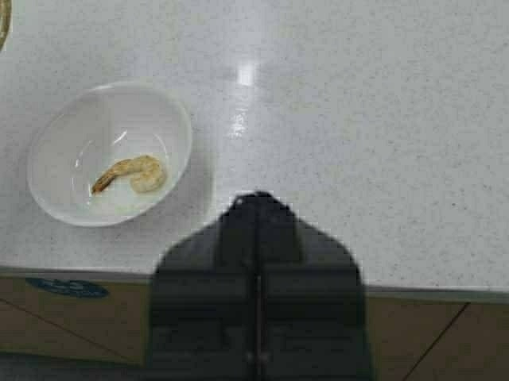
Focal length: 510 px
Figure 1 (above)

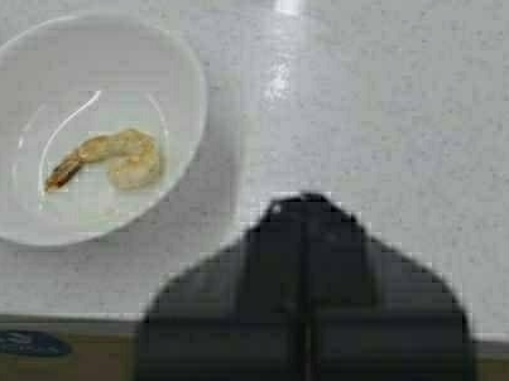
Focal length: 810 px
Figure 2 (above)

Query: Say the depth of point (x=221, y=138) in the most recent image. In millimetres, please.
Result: 453 mm.
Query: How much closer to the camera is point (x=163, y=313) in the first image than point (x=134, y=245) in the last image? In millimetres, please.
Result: 353 mm.
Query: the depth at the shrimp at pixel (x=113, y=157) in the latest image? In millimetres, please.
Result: 446 mm.
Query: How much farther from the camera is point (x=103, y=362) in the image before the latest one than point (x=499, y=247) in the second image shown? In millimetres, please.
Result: 740 mm.
